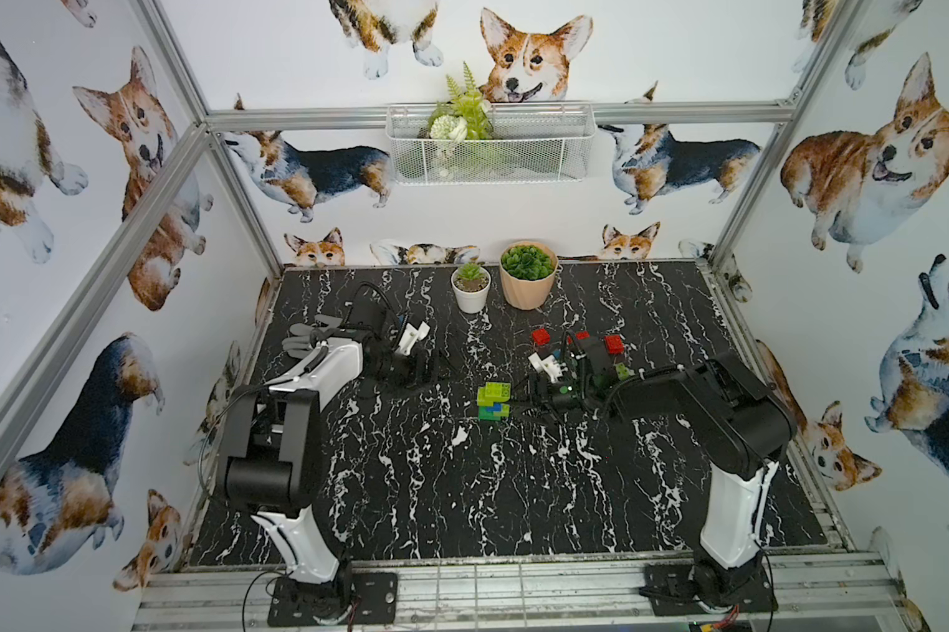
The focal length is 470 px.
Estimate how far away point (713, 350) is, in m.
1.070
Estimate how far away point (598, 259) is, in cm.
128.7
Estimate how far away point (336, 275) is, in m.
1.229
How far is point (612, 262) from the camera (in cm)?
125.8
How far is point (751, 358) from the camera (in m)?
1.093
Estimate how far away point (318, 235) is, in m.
1.213
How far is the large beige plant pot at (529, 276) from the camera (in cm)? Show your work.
Endpoints: (529, 240), (529, 312)
True span ≈ 17.2 cm
Span in pixels = 312 - 240 = 72 px
Depth = focal length × true span / span in pixels = 470 × 17.2 / 72 = 112.3 cm
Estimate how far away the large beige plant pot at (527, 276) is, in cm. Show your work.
Endpoints: (498, 276), (556, 276)
True span ≈ 13.1 cm
Span in pixels = 556 - 498 = 58 px
Depth = focal length × true span / span in pixels = 470 × 13.1 / 58 = 106.2 cm
